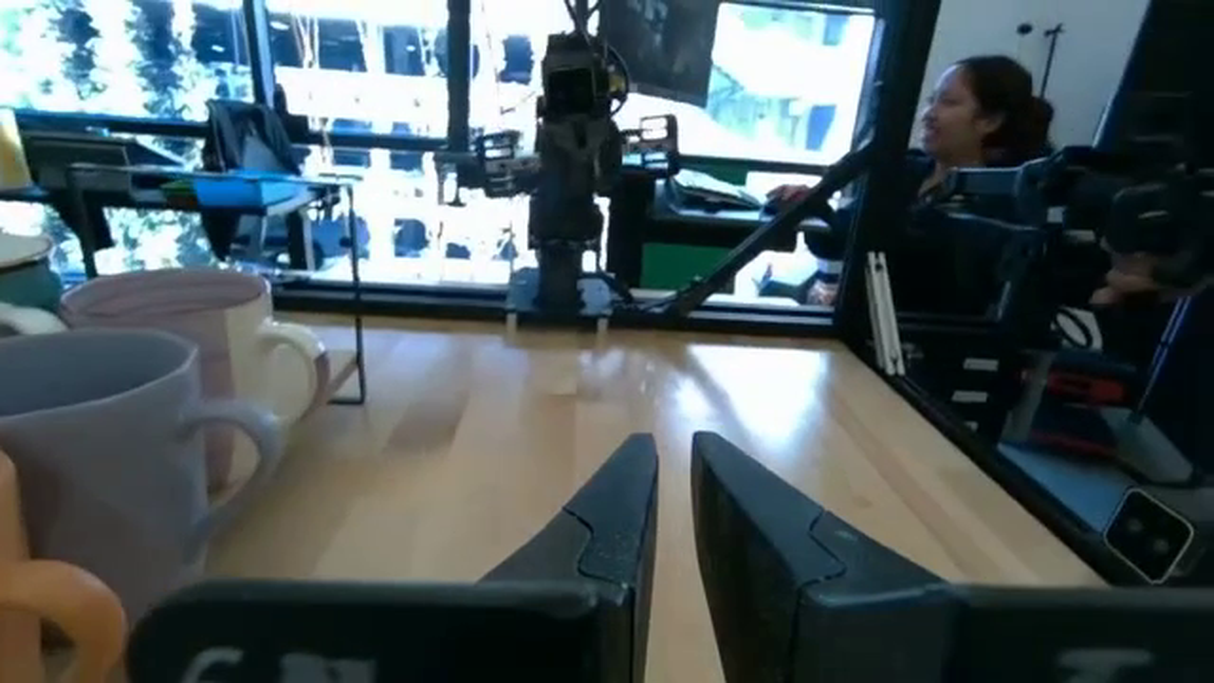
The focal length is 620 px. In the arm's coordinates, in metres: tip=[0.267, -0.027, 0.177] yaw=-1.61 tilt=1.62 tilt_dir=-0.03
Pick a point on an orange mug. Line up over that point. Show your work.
Orange mug: pixel (52, 590)
Going straight down, the gripper lands: below the picture
Gap right in the picture: about -0.152 m
Gap up in the picture: about 0.034 m
Picture right, in the arm's axes = (cos(yaw), sin(yaw)) = (cos(-1.61), sin(-1.61)) = (-0.039, -0.999)
Picture up, in the arm's axes = (-sin(yaw), cos(yaw)) = (0.999, -0.039)
Move = gap right * picture right + gap up * picture up = -0.152 * (-0.039, -0.999) + 0.034 * (0.999, -0.039) = (0.040, 0.151) m
Target = tip + move = (0.267, -0.027) + (0.040, 0.151) = (0.307, 0.124) m
Distance to move = sqrt(0.040^2 + 0.151^2) = 0.156 m
Lined up to begin with (within 0.02 m)? 0.156 >= 0.02, so no
